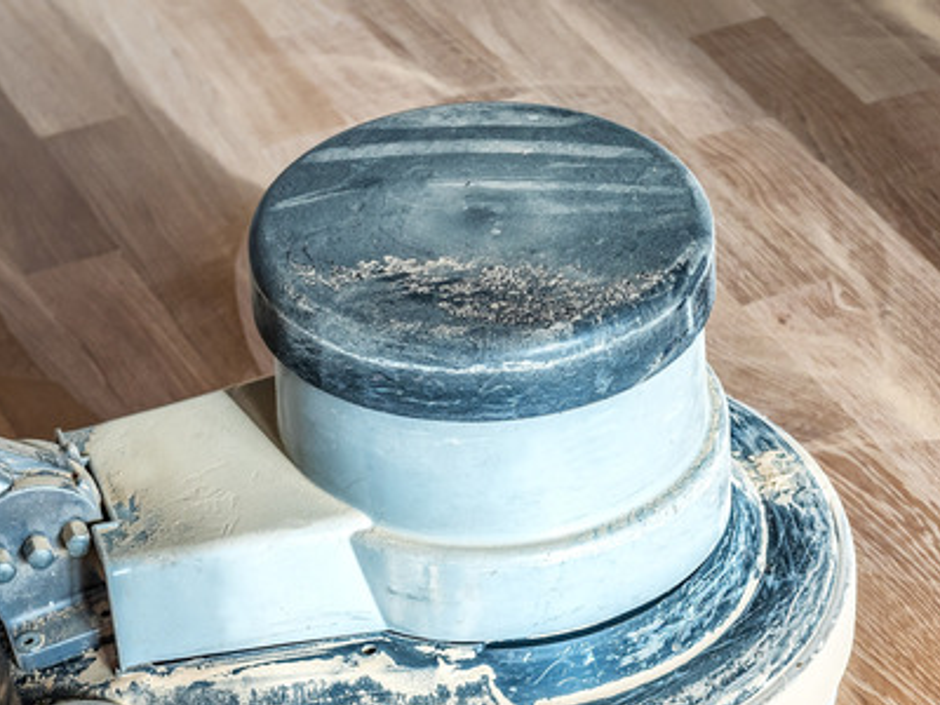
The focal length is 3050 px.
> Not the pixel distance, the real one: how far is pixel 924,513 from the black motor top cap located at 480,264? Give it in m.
The distance separating pixel 924,513 and the black motor top cap located at 480,264 is roughly 0.47 m.
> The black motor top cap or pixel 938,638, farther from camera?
Measured from the camera, the farther of the black motor top cap and pixel 938,638 is pixel 938,638.
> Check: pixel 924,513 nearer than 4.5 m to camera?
Yes.
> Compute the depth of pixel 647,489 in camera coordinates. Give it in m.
The distance between the lens and pixel 647,489 is 1.60 m.
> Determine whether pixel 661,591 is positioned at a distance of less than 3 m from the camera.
Yes.
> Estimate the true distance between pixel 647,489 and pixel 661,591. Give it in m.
A straight line from pixel 647,489 to pixel 661,591 would be 0.07 m long.
